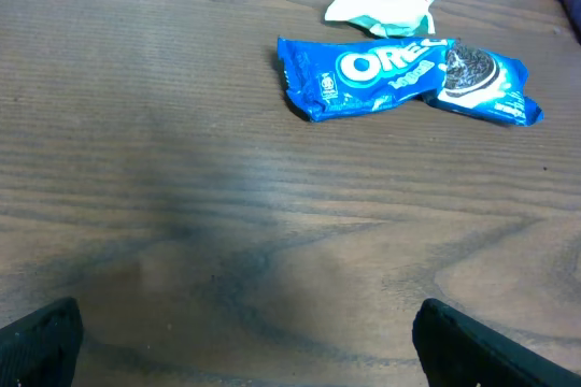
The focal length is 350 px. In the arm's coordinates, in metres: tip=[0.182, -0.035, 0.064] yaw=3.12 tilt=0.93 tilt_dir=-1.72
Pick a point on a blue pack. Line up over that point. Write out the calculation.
Blue pack: at (354, 79)
Going straight down, the gripper lands at: (214, 338)
Error right in the picture ≈ 0.077 m
Error up in the picture ≈ 0.150 m
Picture right, in the arm's axes = (cos(yaw), sin(yaw)) = (cos(3.12), sin(3.12)) = (-1.000, 0.022)
Picture up, in the arm's axes = (-sin(yaw), cos(yaw)) = (-0.022, -1.000)
Move = error right * picture right + error up * picture up = 0.077 * (-1.000, 0.022) + 0.150 * (-0.022, -1.000) = (-0.080, -0.148) m
Goal = tip + move = (0.182, -0.035) + (-0.080, -0.148) = (0.102, -0.183) m
Distance to move = sqrt((-0.080)^2 + (-0.148)^2) = 0.168 m
Lined up already (within 0.02 m)? 0.168 >= 0.02, so no
